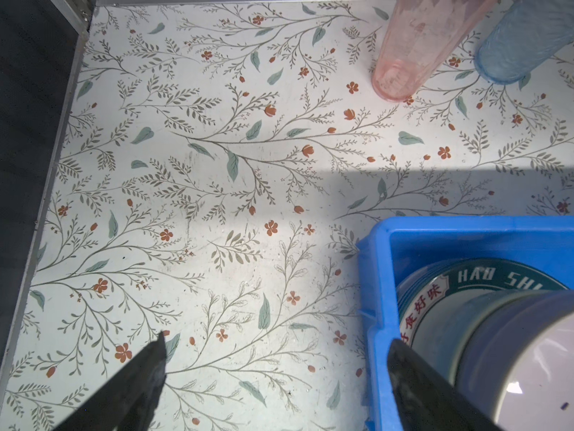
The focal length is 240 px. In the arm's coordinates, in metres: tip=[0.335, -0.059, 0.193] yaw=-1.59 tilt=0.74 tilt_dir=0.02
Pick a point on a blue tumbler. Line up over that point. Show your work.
Blue tumbler: pixel (540, 26)
Where the gripper would land: (278, 312)
Offset right in the image ≈ 0.282 m
Offset up in the image ≈ 0.270 m
Image right, in the arm's axes = (cos(yaw), sin(yaw)) = (cos(-1.59), sin(-1.59)) = (-0.019, -1.000)
Image up, in the arm's axes = (-sin(yaw), cos(yaw)) = (1.000, -0.019)
Move = offset right × image right + offset up × image up = 0.282 × (-0.019, -1.000) + 0.270 × (1.000, -0.019) = (0.265, -0.287) m
Target = tip + move = (0.335, -0.059) + (0.265, -0.287) = (0.600, -0.346) m
Length of the move = √(0.265² + (-0.287)²) = 0.391 m
Lined up to begin with (within 0.02 m)? 0.391 ≥ 0.02, so no
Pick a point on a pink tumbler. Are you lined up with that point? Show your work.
Pink tumbler: pixel (429, 26)
Where the gripper would land: (278, 312)
Offset right in the image ≈ 0.144 m
Offset up in the image ≈ 0.239 m
Image right, in the arm's axes = (cos(yaw), sin(yaw)) = (cos(-1.59), sin(-1.59)) = (-0.019, -1.000)
Image up, in the arm's axes = (-sin(yaw), cos(yaw)) = (1.000, -0.019)
Move = offset right × image right + offset up × image up = 0.144 × (-0.019, -1.000) + 0.239 × (1.000, -0.019) = (0.236, -0.149) m
Target = tip + move = (0.335, -0.059) + (0.236, -0.149) = (0.571, -0.208) m
Length of the move = √(0.236² + (-0.149)²) = 0.279 m
Lined up (within 0.02 m)? 0.279 ≥ 0.02, so no
